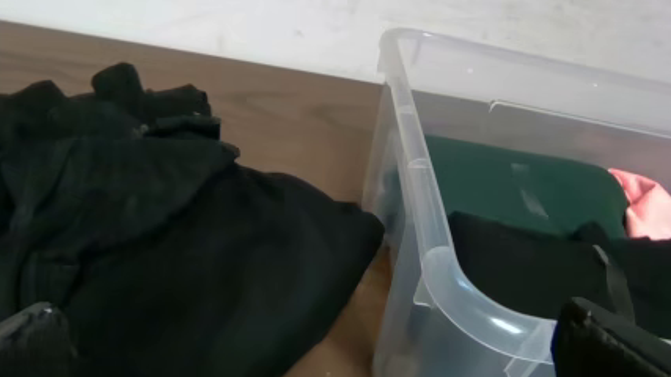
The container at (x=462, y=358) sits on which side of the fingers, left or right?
right
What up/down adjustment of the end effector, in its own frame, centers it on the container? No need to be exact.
down by 3 in
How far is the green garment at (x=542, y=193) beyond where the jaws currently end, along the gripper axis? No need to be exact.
9 in
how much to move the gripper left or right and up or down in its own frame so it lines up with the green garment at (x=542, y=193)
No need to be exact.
right by 6 in and down by 4 in
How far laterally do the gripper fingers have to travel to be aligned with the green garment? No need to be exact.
right by 6 in
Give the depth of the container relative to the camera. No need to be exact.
7 in
